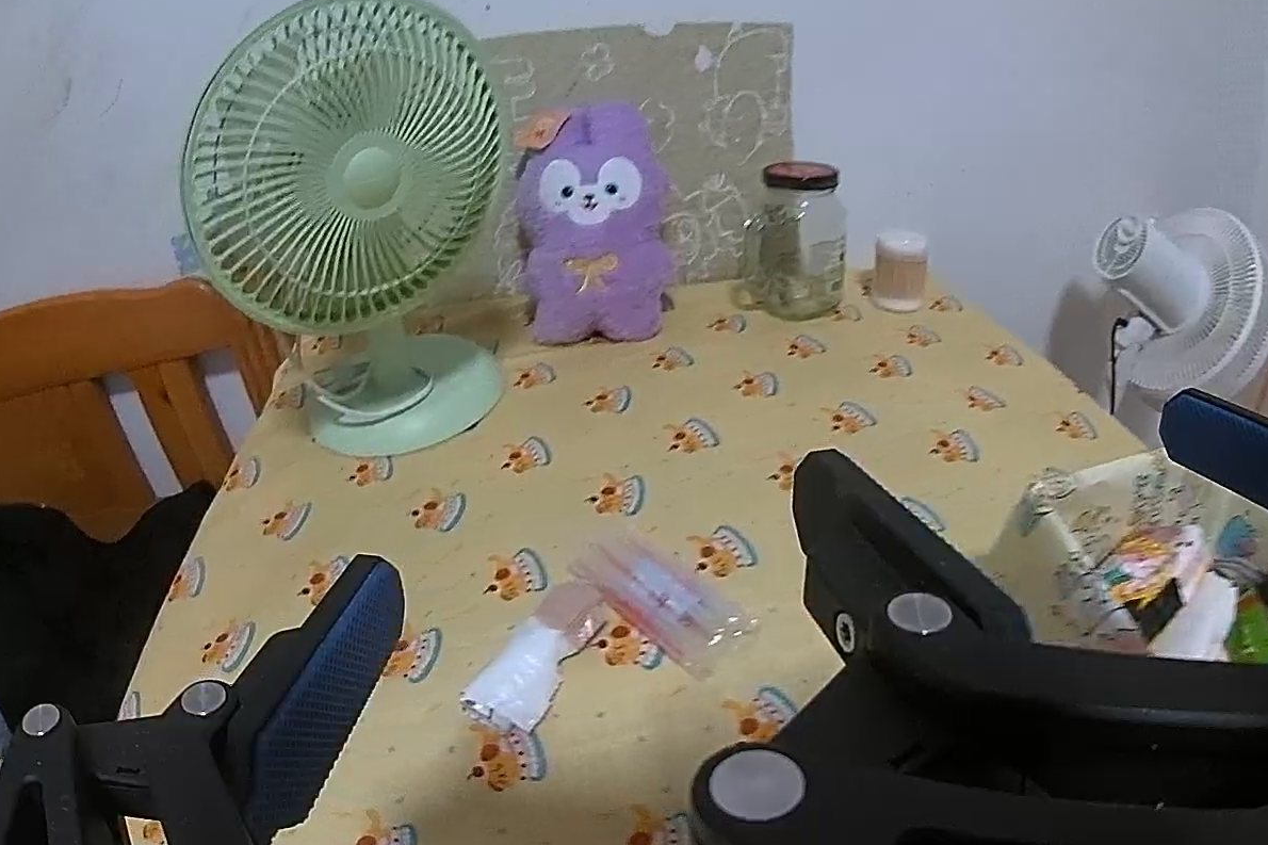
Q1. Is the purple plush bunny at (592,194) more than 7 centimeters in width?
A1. Yes

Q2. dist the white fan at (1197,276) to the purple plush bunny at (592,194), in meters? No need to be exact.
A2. 0.75

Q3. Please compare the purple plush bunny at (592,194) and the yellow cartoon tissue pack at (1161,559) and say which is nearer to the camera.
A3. yellow cartoon tissue pack

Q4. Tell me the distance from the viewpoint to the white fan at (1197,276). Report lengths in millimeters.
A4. 614

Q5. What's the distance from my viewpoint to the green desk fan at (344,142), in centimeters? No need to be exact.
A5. 33

